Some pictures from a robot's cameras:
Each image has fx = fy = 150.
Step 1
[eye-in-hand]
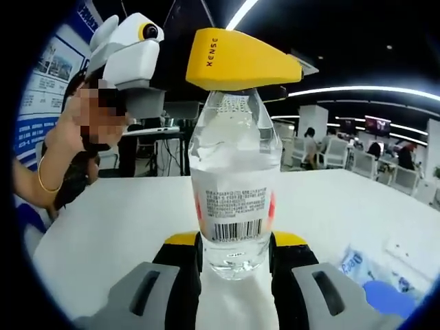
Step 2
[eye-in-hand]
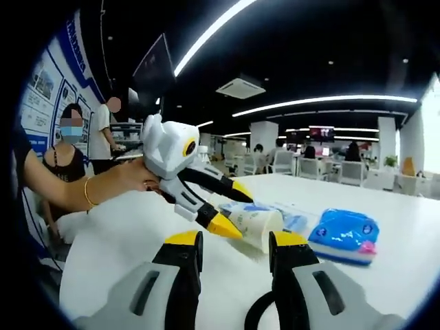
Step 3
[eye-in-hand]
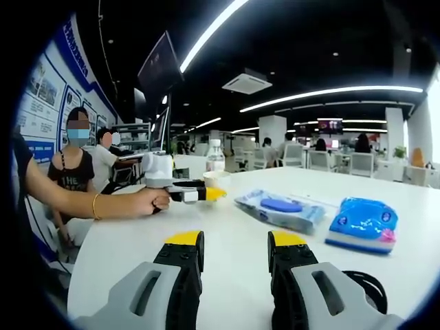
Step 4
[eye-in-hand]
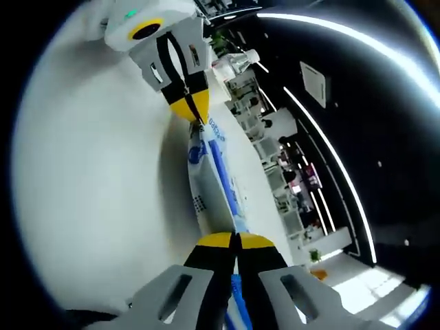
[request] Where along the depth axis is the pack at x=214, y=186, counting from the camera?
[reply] Maybe 5.8 inches.
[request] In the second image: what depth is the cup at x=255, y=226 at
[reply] 8.2 inches.
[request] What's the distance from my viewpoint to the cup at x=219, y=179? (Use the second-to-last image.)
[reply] Depth: 15.1 inches.
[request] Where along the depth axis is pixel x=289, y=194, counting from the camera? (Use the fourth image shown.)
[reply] It's 120.3 inches away.
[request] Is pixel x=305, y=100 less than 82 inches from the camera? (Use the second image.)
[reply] no
